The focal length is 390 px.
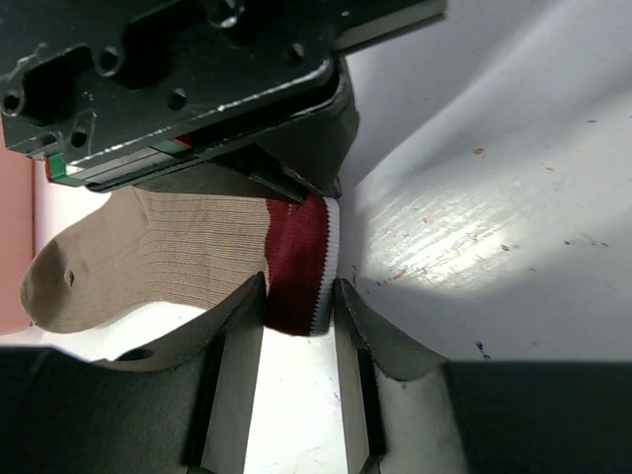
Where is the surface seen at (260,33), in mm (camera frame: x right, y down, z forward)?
(-8, -32, 59)

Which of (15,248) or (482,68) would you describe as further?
(15,248)

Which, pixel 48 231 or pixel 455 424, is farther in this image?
pixel 48 231

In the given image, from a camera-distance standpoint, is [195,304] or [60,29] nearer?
[60,29]

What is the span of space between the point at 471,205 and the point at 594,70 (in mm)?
48

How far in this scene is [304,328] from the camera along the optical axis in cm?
14.1

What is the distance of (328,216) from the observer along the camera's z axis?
0.143 metres

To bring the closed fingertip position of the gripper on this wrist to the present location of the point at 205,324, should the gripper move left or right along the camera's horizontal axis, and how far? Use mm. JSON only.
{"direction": "left", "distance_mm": 21}

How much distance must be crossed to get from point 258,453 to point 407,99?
17.2cm

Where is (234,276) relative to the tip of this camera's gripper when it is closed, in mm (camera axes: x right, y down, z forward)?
(-34, 1, 41)

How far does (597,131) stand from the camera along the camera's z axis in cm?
10.4

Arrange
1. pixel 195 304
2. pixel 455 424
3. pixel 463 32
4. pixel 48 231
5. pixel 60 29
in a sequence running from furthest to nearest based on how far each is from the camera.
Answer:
pixel 48 231, pixel 195 304, pixel 463 32, pixel 60 29, pixel 455 424

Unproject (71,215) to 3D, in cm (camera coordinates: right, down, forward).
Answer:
(-20.2, -2.0, 31.9)

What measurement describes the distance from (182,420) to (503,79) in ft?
0.412

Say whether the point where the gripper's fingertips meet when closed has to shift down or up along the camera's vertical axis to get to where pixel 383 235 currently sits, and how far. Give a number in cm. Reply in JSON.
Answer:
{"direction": "up", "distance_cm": 1.9}

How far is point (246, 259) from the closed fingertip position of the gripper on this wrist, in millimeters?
46

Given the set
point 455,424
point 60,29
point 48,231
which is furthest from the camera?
point 48,231

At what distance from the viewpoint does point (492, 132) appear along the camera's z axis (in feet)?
0.396

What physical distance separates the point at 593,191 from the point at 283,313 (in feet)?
0.342

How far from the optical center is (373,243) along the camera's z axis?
147mm

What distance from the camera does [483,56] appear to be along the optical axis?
122 millimetres

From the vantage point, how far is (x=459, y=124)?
0.416 ft

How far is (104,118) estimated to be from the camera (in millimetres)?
67

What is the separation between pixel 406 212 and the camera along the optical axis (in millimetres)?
139

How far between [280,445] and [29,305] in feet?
0.691

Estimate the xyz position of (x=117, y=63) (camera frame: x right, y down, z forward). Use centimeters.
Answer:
(-3.2, -2.9, 6.3)

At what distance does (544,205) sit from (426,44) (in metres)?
0.068
